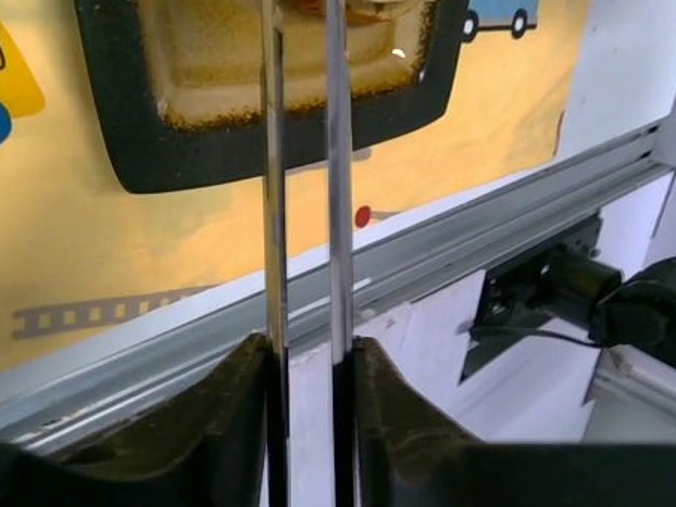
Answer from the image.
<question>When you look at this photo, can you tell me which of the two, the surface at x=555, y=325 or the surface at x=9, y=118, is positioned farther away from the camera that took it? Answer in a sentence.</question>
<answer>From the camera's viewpoint, the farther of the surface at x=555, y=325 and the surface at x=9, y=118 is the surface at x=555, y=325.</answer>
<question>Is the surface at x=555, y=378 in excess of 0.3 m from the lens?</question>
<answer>Yes.</answer>
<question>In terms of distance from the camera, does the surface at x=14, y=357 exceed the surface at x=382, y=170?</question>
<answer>No.</answer>
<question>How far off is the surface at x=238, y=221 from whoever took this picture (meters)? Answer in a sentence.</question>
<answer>The distance from the camera to the surface at x=238, y=221 is 0.284 m.</answer>
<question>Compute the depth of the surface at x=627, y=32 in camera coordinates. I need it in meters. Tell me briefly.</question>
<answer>The camera depth at the surface at x=627, y=32 is 0.499 m.</answer>
